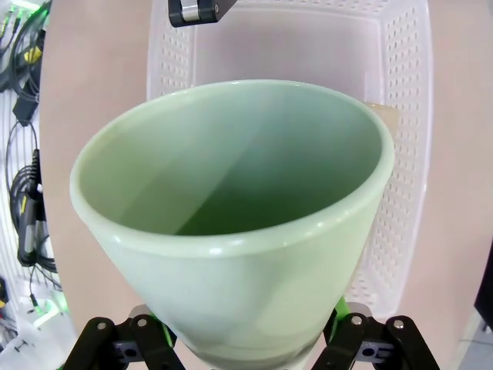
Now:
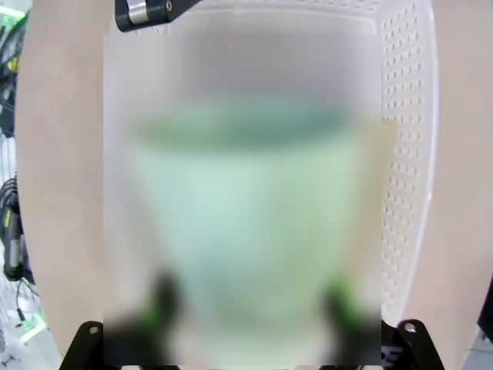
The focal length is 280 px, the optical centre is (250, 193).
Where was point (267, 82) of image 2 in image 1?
[285, 74]
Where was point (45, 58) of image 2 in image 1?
[72, 48]
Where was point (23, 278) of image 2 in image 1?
[36, 264]
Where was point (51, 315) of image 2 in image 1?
[71, 295]
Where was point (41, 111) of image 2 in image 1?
[68, 98]
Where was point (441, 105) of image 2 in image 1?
[437, 97]
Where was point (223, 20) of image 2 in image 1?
[245, 18]
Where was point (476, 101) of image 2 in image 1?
[470, 93]
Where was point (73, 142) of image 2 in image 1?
[101, 126]
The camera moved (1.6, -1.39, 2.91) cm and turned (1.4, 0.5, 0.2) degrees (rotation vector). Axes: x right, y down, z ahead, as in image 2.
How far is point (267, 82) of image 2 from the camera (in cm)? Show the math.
In image 1: (285, 74)
Lens distortion: too large to triangulate
Depth ~ 22.6 cm
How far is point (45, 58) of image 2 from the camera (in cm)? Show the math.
In image 1: (72, 48)
Lens distortion: too large to triangulate
Depth ~ 23.9 cm
